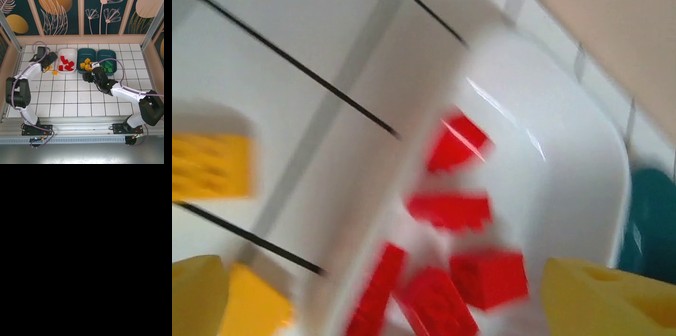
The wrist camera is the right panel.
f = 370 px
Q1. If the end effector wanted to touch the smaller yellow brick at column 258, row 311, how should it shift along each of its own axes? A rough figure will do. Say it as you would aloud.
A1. Left six centimetres, then down nine centimetres, then forward six centimetres

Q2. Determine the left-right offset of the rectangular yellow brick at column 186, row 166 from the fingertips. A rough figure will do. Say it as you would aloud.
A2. Left nine centimetres

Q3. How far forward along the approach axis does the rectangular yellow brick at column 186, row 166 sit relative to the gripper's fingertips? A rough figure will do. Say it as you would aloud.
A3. Eight centimetres

